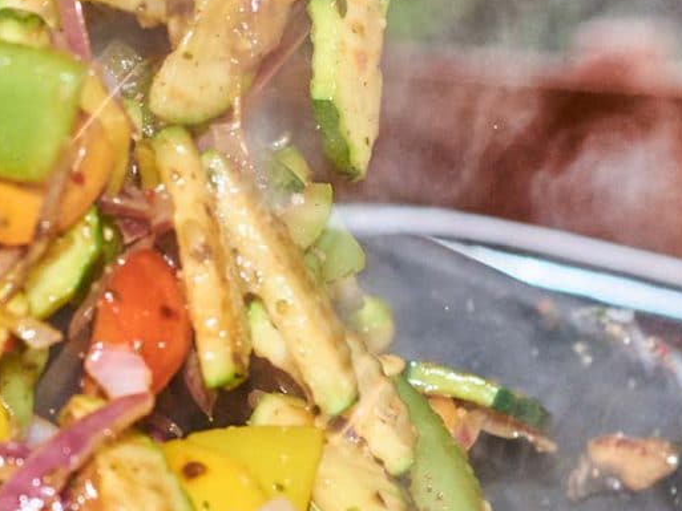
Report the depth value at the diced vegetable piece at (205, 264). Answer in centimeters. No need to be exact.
42
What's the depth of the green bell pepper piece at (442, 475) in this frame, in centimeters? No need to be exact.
48
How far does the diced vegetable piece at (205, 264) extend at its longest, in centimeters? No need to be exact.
5
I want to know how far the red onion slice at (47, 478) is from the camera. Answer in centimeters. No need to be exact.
40
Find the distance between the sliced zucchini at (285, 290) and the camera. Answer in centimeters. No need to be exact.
44
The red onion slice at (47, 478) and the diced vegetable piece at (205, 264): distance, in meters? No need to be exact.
0.06
